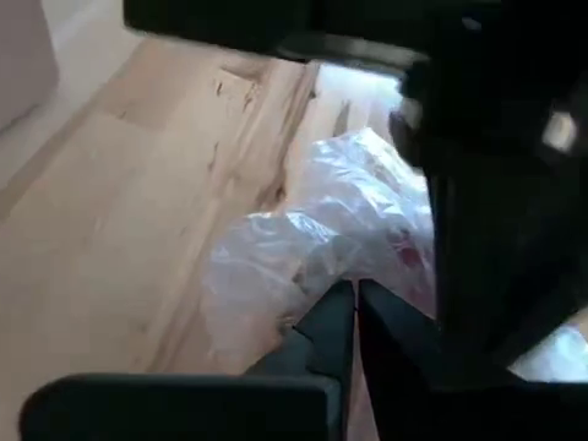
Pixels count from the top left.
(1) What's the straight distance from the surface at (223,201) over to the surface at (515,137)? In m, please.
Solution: 0.189 metres
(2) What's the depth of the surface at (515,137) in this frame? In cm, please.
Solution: 8.0 centimetres
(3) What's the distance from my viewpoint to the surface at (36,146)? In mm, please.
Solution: 230 millimetres
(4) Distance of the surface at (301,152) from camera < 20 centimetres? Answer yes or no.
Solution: no
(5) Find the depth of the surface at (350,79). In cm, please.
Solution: 35.0 centimetres
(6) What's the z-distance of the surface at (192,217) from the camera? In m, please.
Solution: 0.235 metres
